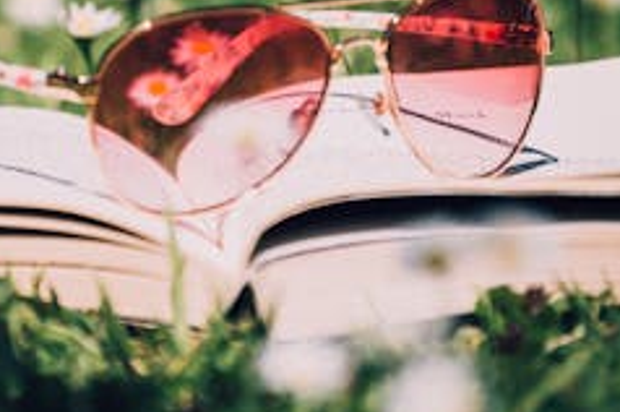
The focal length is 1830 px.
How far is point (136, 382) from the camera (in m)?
0.405
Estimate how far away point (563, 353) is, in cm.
41.6
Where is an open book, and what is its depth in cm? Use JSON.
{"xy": [269, 243], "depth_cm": 42.1}
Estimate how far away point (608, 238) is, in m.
0.411
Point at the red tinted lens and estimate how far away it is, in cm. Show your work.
Location: (207, 105)
Edges: (102, 165), (324, 37)
Span in pixels = √((324 − 102)² + (165 − 37)²) = 256 px
Actual span ≈ 6.1 cm
Distance = focal length × actual span ÷ span in pixels = 1830 × 6.1 ÷ 256 = 43.6 cm
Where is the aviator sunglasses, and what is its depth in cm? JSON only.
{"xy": [280, 79], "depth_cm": 44.4}
